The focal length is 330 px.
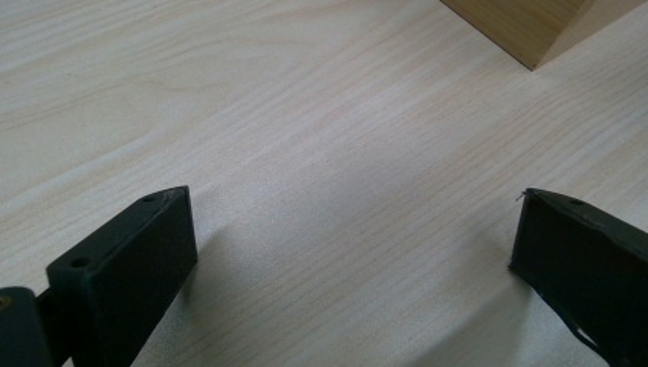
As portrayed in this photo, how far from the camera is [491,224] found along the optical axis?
0.10 meters

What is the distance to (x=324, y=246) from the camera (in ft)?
0.34

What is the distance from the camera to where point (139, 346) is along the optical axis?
6.3 cm

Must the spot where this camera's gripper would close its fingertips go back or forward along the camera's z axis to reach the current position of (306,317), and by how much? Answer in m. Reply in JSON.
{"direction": "back", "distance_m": 0.019}

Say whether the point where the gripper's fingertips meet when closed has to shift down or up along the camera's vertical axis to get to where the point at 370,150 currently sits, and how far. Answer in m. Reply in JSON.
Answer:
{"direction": "up", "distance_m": 0.019}

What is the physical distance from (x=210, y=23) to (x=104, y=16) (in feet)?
0.16

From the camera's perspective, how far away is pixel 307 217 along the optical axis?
0.350ft

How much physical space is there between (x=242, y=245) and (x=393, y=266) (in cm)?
4.7

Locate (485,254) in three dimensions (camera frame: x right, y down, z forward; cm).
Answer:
(4.9, 2.2, 10.1)

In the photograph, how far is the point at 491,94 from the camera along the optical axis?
127 mm

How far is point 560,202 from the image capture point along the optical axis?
0.07m

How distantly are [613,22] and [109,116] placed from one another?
0.21 metres

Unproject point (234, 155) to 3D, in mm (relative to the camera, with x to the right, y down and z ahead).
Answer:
(-32, -10, 117)

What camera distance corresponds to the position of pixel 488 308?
0.311ft

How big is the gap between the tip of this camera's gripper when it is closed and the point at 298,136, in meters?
0.03

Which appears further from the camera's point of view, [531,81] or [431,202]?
[531,81]

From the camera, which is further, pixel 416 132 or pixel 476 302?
pixel 416 132

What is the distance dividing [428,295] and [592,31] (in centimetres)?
13.0

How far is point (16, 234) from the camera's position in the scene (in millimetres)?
105

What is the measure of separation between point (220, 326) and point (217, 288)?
0.035 feet

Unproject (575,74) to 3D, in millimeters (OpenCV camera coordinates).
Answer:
(100, -44, 131)

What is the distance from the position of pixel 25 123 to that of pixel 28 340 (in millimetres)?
114

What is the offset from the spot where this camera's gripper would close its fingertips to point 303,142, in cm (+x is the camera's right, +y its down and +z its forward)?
(-1.7, -2.2, 0.5)

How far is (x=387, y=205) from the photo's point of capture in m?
0.11

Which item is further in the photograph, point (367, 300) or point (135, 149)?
point (135, 149)
